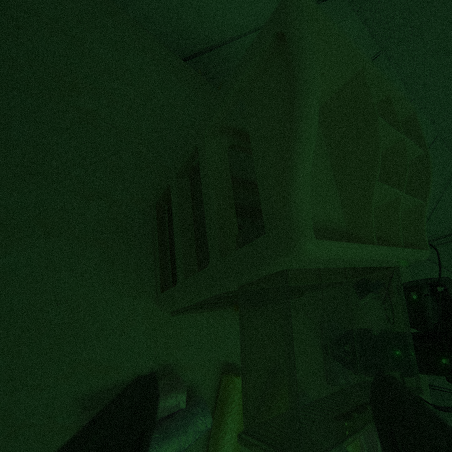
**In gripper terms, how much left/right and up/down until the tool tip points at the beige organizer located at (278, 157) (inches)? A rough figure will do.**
That's 1 inch to the right and 2 inches up.

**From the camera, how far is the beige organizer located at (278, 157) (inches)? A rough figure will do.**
Depth: 7 inches.

